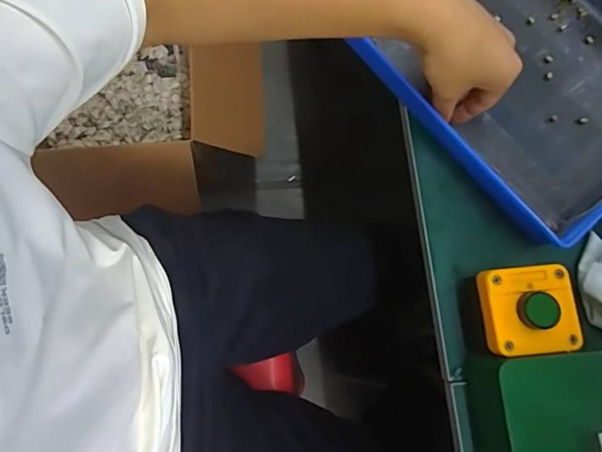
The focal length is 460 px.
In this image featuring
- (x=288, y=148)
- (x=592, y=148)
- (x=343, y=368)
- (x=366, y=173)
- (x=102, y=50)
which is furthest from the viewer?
(x=288, y=148)

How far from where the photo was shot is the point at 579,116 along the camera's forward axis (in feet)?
1.529

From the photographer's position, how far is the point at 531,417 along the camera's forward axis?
1.211ft

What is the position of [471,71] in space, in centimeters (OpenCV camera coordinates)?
(13.5, -12.4, 36.6)

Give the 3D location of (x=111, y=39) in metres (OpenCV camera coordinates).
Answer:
(-0.128, -0.126, 0.295)

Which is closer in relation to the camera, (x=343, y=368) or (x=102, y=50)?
(x=102, y=50)

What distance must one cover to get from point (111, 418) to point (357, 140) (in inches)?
38.19

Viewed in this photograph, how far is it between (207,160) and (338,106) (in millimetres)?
396

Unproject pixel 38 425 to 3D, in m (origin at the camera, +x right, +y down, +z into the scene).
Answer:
(-0.177, 0.133, 0.311)

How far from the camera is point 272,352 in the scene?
0.627 meters

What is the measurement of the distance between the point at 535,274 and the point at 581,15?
0.295 metres

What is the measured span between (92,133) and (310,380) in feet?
2.637

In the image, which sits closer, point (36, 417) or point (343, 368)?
point (36, 417)

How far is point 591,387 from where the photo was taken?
0.367m

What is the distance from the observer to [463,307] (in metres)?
0.432

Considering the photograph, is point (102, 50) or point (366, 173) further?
point (366, 173)

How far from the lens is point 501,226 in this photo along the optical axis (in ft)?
1.492

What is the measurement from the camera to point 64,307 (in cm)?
39.7

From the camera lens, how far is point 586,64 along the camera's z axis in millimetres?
475

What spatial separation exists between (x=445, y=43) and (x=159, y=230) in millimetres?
396

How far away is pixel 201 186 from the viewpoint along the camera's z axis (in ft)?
3.727

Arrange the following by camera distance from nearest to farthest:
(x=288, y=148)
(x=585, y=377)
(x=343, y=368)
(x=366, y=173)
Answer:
(x=585, y=377) < (x=343, y=368) < (x=366, y=173) < (x=288, y=148)

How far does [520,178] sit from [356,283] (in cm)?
22.8
